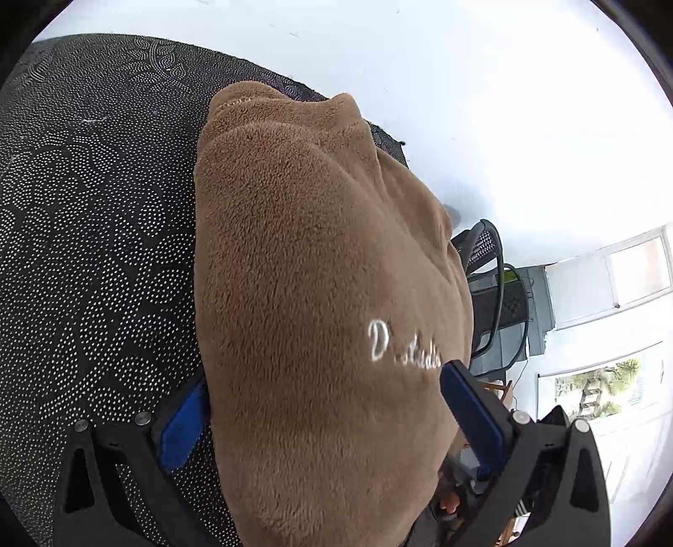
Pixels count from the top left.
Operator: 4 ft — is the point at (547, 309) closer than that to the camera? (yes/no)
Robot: no
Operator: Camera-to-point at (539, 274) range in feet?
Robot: 8.2
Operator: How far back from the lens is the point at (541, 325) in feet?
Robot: 7.8
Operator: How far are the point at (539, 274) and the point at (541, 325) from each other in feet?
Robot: 2.1
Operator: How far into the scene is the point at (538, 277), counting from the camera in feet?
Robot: 8.2
